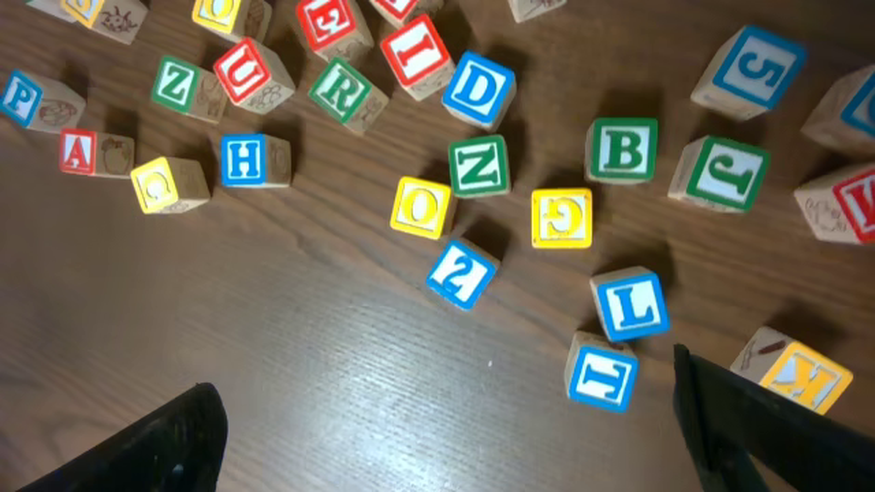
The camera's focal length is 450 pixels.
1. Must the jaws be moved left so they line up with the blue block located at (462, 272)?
no
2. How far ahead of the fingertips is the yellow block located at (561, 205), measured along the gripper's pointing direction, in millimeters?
approximately 143 mm
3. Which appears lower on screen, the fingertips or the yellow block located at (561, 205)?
the fingertips
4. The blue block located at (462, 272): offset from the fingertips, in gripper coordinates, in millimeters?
15 mm to the right, 43 mm down, 141 mm forward
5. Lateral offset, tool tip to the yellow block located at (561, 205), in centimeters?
6 cm to the right
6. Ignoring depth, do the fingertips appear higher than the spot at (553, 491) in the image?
yes
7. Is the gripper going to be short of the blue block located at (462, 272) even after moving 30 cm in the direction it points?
no
